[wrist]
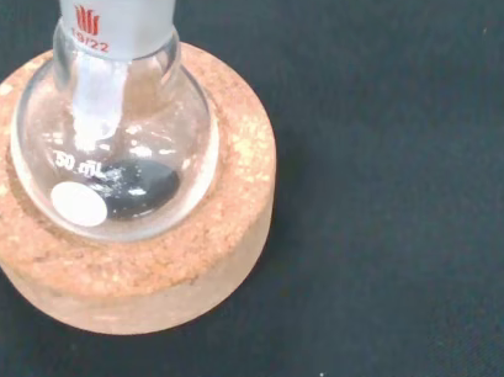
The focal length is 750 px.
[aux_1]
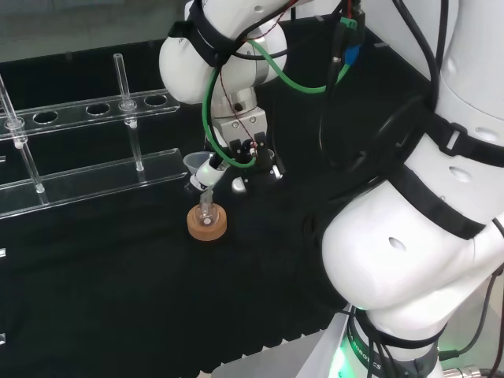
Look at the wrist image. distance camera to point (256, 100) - 10.5 inches
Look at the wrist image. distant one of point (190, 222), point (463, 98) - point (463, 98)
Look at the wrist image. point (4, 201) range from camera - 9.6 inches
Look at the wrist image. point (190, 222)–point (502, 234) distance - 4.7 inches
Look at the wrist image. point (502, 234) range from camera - 11.0 inches
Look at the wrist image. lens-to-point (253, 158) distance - 10.0 inches
